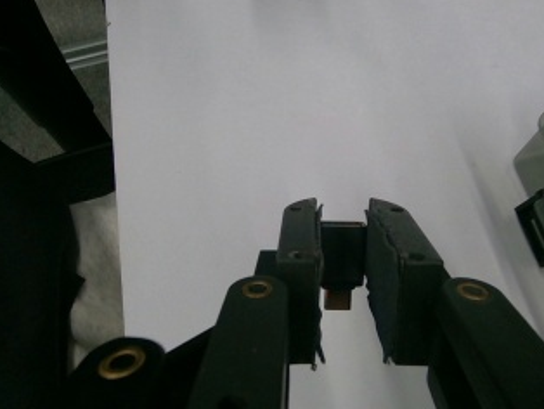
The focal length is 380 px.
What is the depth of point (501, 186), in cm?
17.2
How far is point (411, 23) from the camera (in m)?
0.210
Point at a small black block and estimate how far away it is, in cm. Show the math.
Pixel: (342, 253)
Edge pixels: (343, 222), (343, 290)
Size in the image = 290 - 222 = 68 px
Physical size ≈ 1.6 cm
Distance = focal length × physical size / size in the image = 380 × 1.6 / 68 = 8.9 cm
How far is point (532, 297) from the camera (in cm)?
15.4
